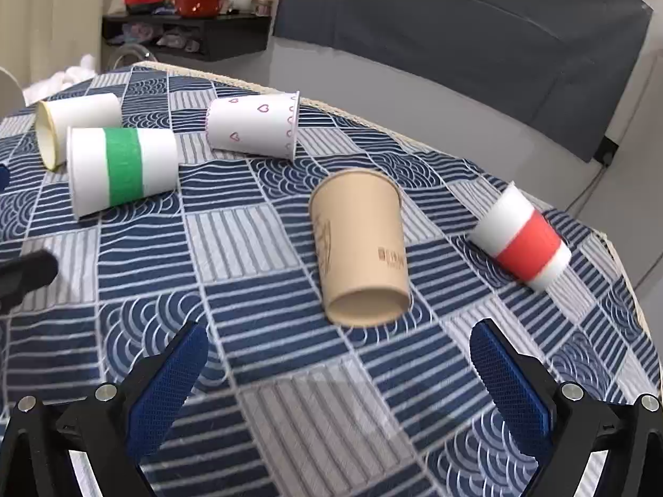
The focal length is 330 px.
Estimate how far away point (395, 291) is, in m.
0.174
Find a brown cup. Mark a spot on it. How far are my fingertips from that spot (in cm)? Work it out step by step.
Where the fingertips would meet: at (336, 322), depth ≈ 12.9 cm
Brown cup: at (355, 208), depth ≈ 19.8 cm
Forward = object depth - fingertip depth = 19.8 - 12.9 = 6.9 cm
Right of the fingertips ≈ 1.2 cm
Down from the fingertips ≈ -5.1 cm
Straight-line distance = sqrt(forward^2 + right^2 + down^2) = sqrt(6.9^2 + 1.2^2 + (-5.1)^2) = 8.7 cm
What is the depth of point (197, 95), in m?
0.424
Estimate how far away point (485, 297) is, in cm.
25.0
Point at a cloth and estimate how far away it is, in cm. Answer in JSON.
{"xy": [316, 437], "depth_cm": 14.4}
